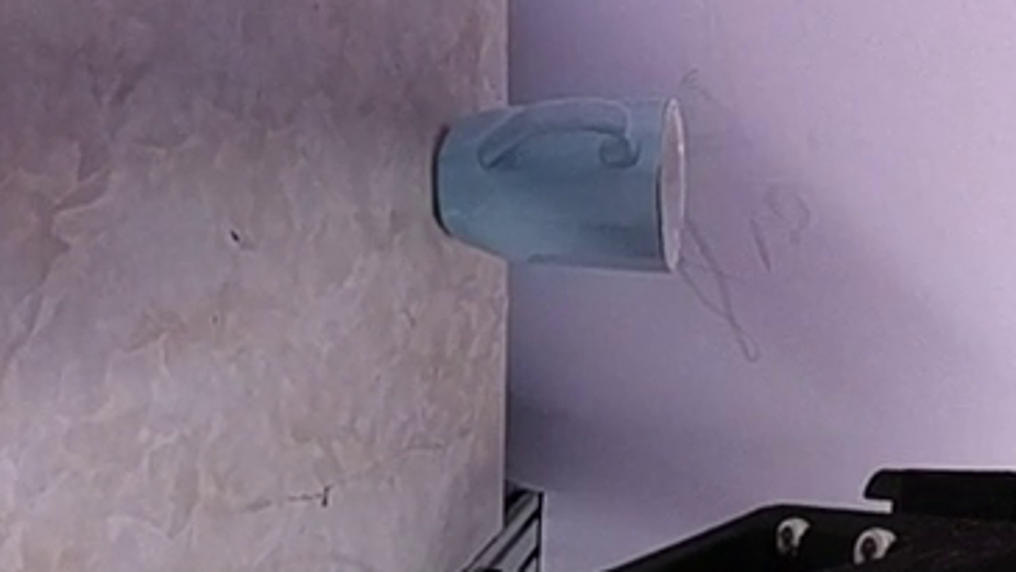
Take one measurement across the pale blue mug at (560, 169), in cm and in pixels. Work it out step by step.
Real size: about 7.3 cm
Endpoints: (557, 261), (563, 102)
Apparent size = sqrt((563 - 557)^2 + (261 - 102)^2) = 159 px
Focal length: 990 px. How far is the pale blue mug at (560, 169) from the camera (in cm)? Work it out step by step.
Depth = focal length * real size / apparent size = 990 * 7.3 / 159 = 45.5 cm
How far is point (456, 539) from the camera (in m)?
0.541
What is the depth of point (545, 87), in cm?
63.4
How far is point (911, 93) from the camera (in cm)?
54.8
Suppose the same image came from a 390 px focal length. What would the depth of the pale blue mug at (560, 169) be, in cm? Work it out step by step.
Depth = focal length * real size / apparent size = 390 * 7.3 / 159 = 17.9 cm
